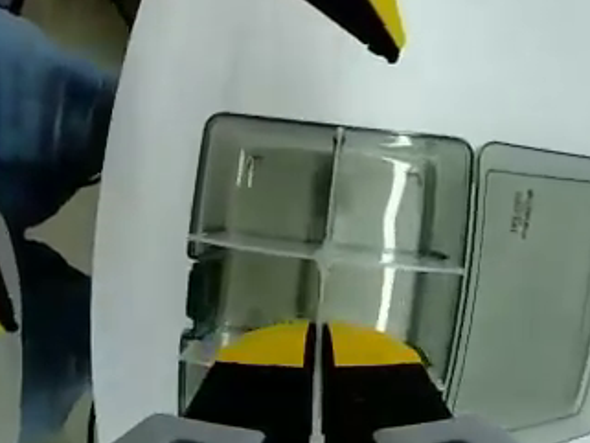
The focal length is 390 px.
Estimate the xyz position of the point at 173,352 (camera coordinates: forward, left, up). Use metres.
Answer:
(0.208, 0.069, -0.077)

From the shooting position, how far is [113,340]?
212 mm

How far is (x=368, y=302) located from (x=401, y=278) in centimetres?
2.1

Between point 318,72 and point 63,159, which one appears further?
point 63,159

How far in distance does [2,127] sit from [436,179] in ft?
1.021

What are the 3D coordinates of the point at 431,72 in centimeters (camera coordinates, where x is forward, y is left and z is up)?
(19.5, -7.6, 8.0)

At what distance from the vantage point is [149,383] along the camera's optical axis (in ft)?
0.688

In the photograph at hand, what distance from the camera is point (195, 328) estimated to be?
0.540 ft

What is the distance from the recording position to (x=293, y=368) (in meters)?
0.086

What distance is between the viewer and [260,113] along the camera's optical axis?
0.666 ft

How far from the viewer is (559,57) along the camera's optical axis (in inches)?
7.33

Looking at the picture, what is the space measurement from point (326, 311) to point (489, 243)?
0.089 metres

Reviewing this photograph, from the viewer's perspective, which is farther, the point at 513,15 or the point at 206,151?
the point at 513,15

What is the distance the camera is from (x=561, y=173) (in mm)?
163

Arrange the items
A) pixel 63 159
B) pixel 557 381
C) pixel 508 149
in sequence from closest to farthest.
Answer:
pixel 508 149 → pixel 557 381 → pixel 63 159

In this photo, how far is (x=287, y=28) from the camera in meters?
0.201

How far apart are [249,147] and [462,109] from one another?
119mm

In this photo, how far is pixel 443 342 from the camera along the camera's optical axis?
16.0 cm

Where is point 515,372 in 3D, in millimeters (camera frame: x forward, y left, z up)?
(181, -120, -90)

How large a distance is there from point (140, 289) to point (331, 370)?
0.156 metres

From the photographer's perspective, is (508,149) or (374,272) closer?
(508,149)

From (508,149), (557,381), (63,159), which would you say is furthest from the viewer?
(63,159)

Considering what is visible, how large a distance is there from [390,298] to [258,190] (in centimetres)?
9.0
